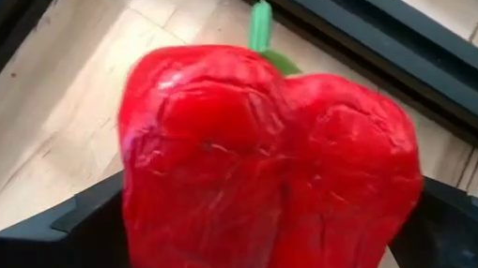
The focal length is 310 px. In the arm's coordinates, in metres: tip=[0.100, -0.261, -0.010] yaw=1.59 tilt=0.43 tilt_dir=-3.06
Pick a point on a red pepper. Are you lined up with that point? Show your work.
Red pepper: pixel (265, 170)
Where the gripper would land: (267, 171)
Offset right in the image ≈ -0.003 m
Offset up in the image ≈ 0.005 m
Image right, in the arm's axes = (cos(yaw), sin(yaw)) = (cos(1.59), sin(1.59)) = (-0.019, 1.000)
Image up, in the arm's axes = (-sin(yaw), cos(yaw)) = (-1.000, -0.019)
Move = offset right × image right + offset up × image up = -0.003 × (-0.019, 1.000) + 0.005 × (-1.000, -0.019) = (-0.005, -0.003) m
Target = tip + move = (0.100, -0.261) + (-0.005, -0.003) = (0.095, -0.264) m
Distance to move = √((-0.005)² + (-0.003)²) = 0.006 m
Lined up (within 0.02 m)? 0.006 < 0.02, so yes
